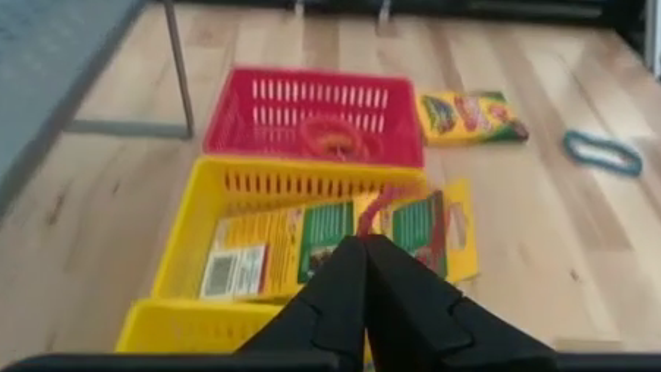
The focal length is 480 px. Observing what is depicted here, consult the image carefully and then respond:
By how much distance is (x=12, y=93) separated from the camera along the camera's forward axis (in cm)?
19.5

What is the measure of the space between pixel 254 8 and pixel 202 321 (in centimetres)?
47.6

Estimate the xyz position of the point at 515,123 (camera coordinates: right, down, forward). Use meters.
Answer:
(0.172, -0.058, 0.443)

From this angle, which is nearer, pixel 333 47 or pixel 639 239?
pixel 639 239

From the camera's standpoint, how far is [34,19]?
0.240 m

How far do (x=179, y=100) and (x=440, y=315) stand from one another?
43.3 cm

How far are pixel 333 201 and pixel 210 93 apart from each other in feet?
0.714

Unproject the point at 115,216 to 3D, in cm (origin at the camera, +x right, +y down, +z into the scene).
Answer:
(-15.9, 2.2, 34.8)

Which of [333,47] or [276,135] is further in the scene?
[333,47]

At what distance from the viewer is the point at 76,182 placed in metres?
0.370

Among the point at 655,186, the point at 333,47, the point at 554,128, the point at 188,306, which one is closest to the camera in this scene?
the point at 188,306

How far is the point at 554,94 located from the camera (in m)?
0.504

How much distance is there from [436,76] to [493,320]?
47.7cm

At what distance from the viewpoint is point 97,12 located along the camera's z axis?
0.249m

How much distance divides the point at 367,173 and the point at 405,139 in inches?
2.60

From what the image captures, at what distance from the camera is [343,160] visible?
0.355 metres

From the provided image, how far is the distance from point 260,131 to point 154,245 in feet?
0.460

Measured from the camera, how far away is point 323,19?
1.953 feet

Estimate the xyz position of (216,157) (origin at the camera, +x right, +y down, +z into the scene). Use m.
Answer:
(-0.076, -0.019, 0.314)

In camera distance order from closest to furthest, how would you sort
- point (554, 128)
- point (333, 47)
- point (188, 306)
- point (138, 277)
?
1. point (188, 306)
2. point (138, 277)
3. point (554, 128)
4. point (333, 47)

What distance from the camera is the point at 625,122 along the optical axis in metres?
0.474

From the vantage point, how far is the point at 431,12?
61.5 cm

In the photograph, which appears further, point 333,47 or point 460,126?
point 333,47
